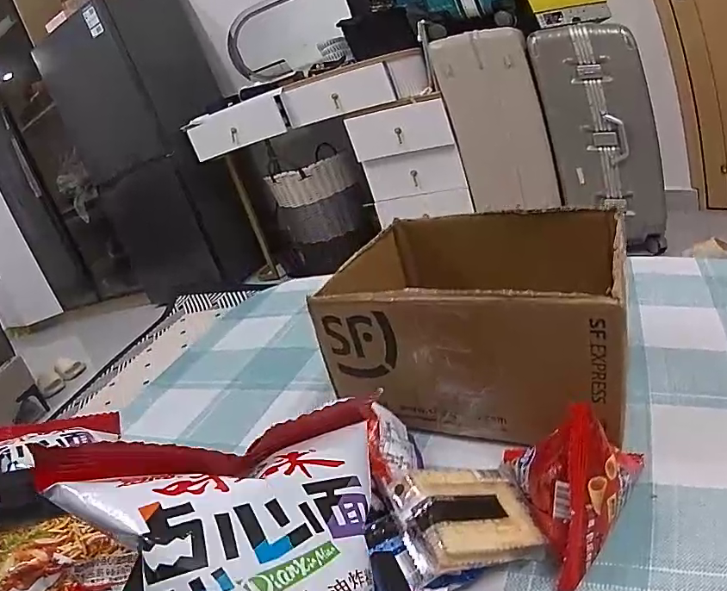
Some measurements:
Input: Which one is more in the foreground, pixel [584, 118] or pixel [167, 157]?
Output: pixel [584, 118]
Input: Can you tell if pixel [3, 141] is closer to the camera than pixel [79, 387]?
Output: no
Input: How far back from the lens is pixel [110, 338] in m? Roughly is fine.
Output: 2.3m
